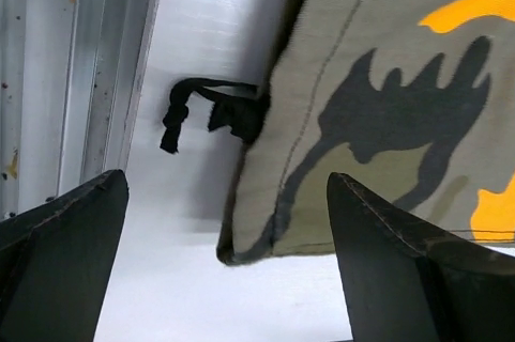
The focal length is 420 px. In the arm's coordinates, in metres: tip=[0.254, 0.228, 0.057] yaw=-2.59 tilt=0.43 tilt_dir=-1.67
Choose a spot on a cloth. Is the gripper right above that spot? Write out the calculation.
Cloth: at (427, 80)
Going straight down, the gripper lands at: (204, 129)
Offset right in the image ≈ 0.104 m
Offset up in the image ≈ 0.012 m
Image right, in the arm's axes = (cos(yaw), sin(yaw)) = (cos(-2.59), sin(-2.59)) = (-0.852, -0.524)
Image up, in the arm's axes = (-sin(yaw), cos(yaw)) = (0.524, -0.852)
Move = offset right × image right + offset up × image up = 0.104 × (-0.852, -0.524) + 0.012 × (0.524, -0.852) = (-0.082, -0.065) m
New position = tip + move = (0.254, 0.228) + (-0.082, -0.065) = (0.172, 0.163) m
Distance to move = √((-0.082)² + (-0.065)²) = 0.105 m
Lined up (within 0.02 m)? 0.105 ≥ 0.02, so no
